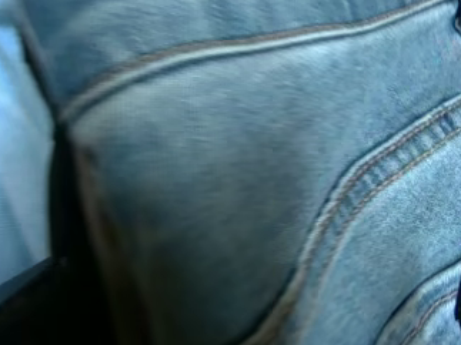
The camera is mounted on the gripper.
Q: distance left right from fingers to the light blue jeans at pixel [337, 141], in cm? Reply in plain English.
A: The off-center distance of the light blue jeans at pixel [337, 141] from the gripper centerline is 1.8 cm to the right.
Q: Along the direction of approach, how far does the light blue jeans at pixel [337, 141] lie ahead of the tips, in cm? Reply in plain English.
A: The forward offset of the light blue jeans at pixel [337, 141] from the gripper's fingertips along the approach axis is 3.3 cm.
